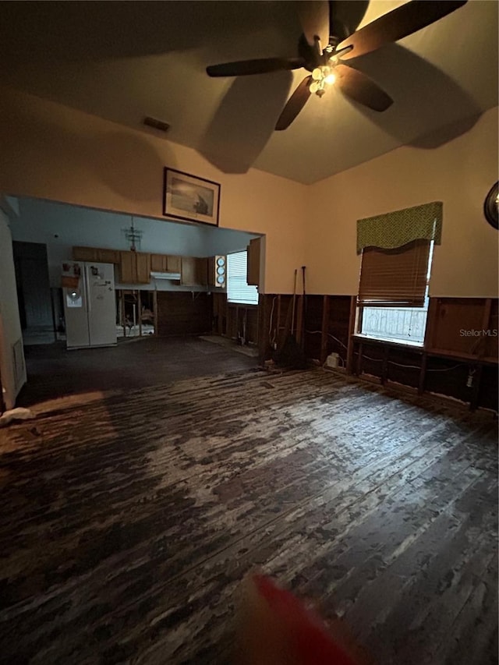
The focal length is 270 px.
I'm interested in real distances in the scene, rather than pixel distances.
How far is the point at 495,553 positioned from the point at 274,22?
3.56 meters

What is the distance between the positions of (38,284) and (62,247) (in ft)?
3.95

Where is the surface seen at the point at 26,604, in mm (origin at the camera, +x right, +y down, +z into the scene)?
(-905, 1106, 1097)

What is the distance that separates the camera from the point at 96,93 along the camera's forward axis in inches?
104

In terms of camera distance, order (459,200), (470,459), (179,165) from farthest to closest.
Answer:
(179,165), (459,200), (470,459)

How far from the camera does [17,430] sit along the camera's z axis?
243cm

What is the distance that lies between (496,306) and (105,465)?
390 centimetres

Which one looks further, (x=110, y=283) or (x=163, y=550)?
(x=110, y=283)

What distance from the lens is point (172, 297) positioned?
26.2ft

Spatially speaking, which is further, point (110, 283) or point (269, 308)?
point (110, 283)

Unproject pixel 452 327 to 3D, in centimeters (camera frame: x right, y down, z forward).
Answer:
(235, -5, 312)

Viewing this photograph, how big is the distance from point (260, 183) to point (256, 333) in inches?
128

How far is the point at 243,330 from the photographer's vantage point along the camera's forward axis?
6.89m

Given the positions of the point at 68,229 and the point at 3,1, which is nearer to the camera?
the point at 3,1

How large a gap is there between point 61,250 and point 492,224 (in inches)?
322

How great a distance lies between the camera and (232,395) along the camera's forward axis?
338 cm

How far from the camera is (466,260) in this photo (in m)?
2.96

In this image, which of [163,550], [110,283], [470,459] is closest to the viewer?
[163,550]

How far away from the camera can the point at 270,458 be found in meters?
2.12

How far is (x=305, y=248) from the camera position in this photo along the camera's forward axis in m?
4.89

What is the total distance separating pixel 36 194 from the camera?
2.81m

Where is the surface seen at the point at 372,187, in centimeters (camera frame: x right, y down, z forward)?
(173, -204, 380)

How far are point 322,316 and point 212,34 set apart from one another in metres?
3.60
